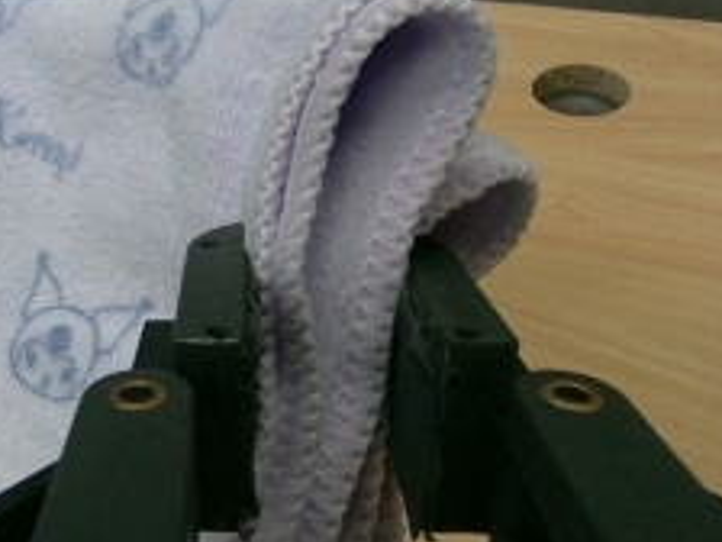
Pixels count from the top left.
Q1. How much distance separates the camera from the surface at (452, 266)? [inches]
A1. 3.6 in.

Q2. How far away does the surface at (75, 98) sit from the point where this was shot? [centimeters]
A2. 11.8 cm.

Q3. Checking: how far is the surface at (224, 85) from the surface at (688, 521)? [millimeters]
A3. 74 mm.

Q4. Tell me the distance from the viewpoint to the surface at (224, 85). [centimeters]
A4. 9.7 cm.

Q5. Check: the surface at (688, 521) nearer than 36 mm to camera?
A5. No.

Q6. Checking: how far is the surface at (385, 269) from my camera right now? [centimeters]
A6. 8.8 cm.

